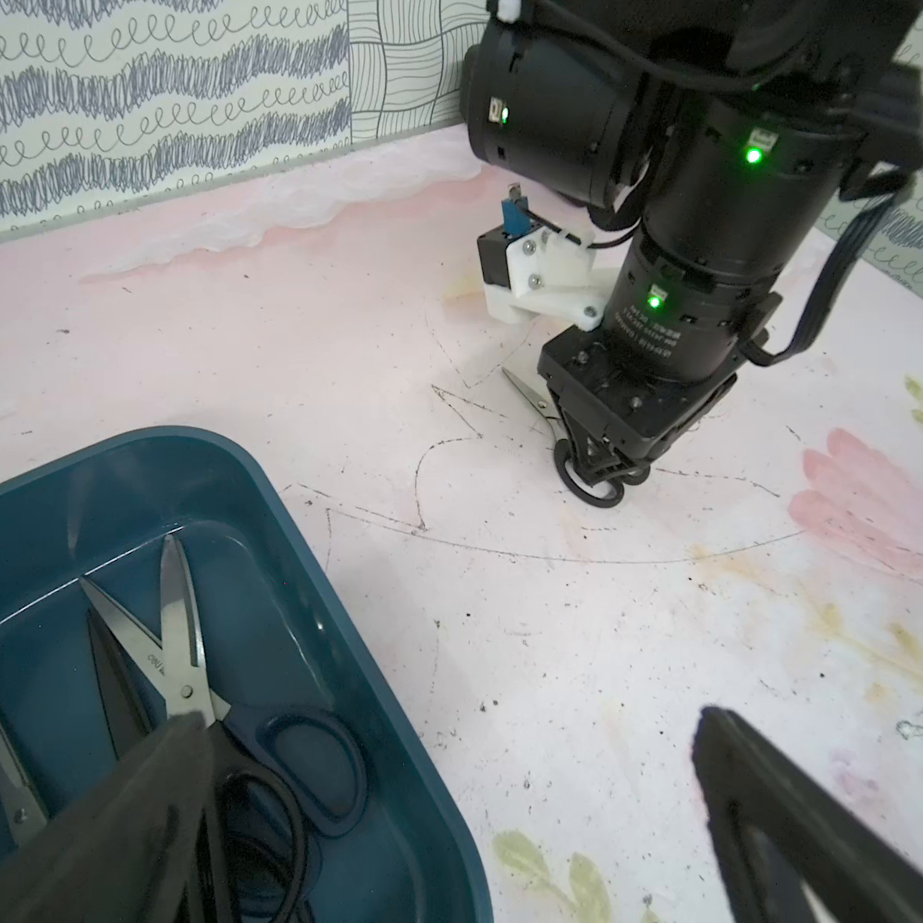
The remaining forward travel before the fingers are even with the blue-handled scissors seen at [258, 725] is 8.6 centimetres.
Relative to the end effector, the blue-handled scissors seen at [258, 725] falls on the left.
